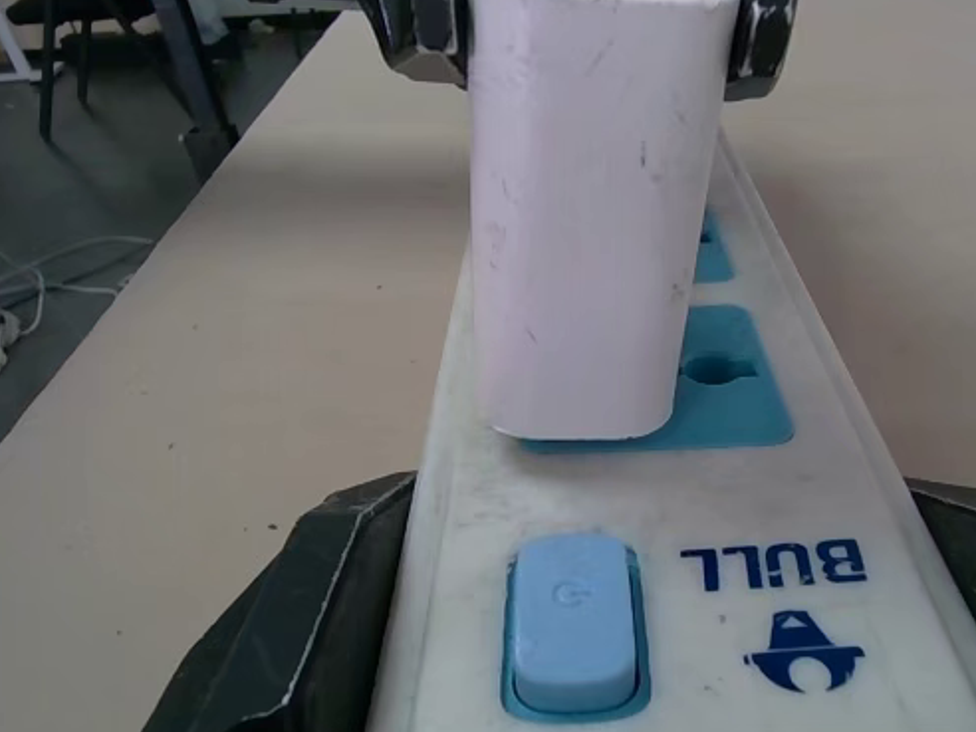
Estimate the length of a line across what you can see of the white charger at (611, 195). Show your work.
Physical span ≈ 2.3 cm
Opposite edges: (471, 195), (707, 195)
Span in the image = 707 - 471 = 236 px
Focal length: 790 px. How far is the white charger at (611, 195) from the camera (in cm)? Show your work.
Depth = focal length * physical span / span in the image = 790 * 2.3 / 236 = 7.7 cm
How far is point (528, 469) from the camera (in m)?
0.09
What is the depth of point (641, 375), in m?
0.08
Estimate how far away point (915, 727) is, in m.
0.07
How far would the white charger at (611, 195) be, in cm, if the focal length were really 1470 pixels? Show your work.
Depth = focal length * physical span / span in the image = 1470 * 2.3 / 236 = 14.3 cm
